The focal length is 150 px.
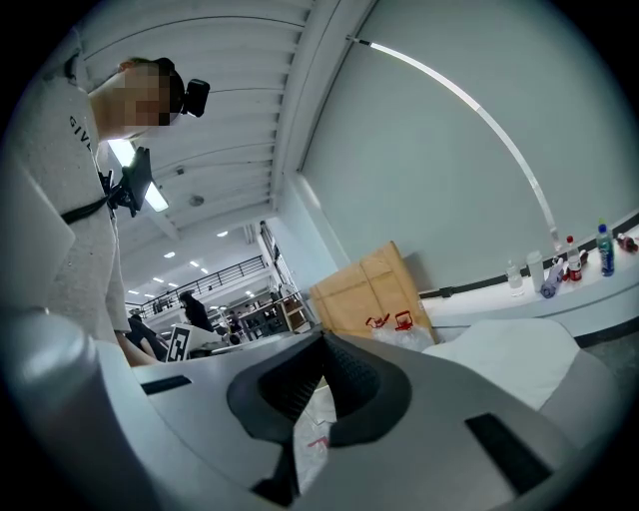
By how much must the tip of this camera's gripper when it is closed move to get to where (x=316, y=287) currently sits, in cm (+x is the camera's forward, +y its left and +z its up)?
(254.9, 10.0, -48.6)

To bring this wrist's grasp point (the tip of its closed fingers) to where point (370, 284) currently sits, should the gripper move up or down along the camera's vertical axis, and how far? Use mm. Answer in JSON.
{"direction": "down", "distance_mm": 206}

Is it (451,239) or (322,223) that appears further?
(322,223)

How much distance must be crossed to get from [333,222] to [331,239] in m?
0.23

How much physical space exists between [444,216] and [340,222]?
3.910ft

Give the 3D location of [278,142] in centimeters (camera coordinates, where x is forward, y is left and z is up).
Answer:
(181.1, 63.3, 167.2)

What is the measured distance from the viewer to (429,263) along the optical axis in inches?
42.08

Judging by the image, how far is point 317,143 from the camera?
166.3cm

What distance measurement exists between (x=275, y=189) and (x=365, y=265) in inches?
88.00

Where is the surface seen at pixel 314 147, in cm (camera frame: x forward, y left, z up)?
(174.1, 10.6, 148.0)

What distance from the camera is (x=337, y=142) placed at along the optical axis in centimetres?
138.6

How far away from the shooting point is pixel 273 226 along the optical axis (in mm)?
3952

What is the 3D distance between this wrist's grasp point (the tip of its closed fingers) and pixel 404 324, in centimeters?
99.4

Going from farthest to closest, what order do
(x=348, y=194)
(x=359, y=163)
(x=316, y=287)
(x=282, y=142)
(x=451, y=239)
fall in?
(x=316, y=287)
(x=282, y=142)
(x=348, y=194)
(x=359, y=163)
(x=451, y=239)

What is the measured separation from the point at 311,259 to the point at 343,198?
4.076 ft

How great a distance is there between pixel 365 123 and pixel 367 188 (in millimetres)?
602

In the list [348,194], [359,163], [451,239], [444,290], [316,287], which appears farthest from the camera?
[316,287]

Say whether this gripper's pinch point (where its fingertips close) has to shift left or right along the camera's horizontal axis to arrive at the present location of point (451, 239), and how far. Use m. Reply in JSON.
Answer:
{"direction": "right", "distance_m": 0.919}

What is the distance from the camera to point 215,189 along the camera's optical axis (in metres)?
2.05

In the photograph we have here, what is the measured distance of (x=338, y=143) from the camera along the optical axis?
4.533 feet

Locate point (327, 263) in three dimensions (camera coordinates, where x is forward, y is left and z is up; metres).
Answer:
(2.090, -0.084, -0.086)

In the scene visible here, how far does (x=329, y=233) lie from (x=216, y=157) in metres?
1.93

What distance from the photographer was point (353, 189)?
4.869ft

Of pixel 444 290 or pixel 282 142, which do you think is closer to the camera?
pixel 444 290

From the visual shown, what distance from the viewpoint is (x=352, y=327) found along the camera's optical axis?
194.0 cm

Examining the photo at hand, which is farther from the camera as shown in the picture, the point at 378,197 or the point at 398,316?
the point at 378,197

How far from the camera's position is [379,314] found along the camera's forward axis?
1.38 m
